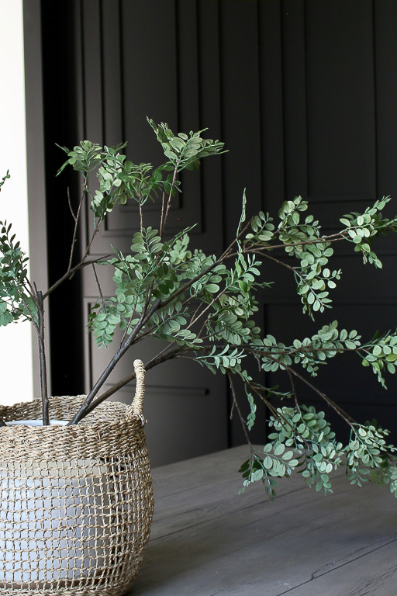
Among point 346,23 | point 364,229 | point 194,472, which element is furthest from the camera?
point 346,23

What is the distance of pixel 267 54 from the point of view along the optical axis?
3442 millimetres

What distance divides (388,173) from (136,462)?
90.5 inches

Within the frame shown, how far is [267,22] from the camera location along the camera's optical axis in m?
3.43

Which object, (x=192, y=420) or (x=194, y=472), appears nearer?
(x=194, y=472)

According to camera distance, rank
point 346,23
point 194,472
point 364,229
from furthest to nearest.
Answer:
1. point 346,23
2. point 194,472
3. point 364,229

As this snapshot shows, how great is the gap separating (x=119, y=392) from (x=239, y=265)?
9.24 ft

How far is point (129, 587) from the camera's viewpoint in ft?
3.85

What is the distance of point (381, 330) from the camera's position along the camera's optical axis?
126 inches

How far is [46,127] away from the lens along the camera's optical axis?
12.5ft

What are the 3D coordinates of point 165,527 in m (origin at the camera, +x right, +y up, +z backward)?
(-0.05, -0.37, -1.49)

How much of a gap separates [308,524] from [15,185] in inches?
106

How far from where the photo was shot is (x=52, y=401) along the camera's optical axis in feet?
4.38

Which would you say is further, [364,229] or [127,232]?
[127,232]

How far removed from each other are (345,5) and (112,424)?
2.54 m

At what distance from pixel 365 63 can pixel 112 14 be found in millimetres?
1119

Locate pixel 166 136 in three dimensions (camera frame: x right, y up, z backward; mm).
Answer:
(-40, 202, -1143)

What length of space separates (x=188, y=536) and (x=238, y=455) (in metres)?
0.65

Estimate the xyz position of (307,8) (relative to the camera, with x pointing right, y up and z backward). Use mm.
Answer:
(397, 1057, -3345)

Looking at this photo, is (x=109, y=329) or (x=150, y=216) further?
(x=150, y=216)

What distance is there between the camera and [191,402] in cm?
367

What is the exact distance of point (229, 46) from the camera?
3.52 meters

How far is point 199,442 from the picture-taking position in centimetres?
365
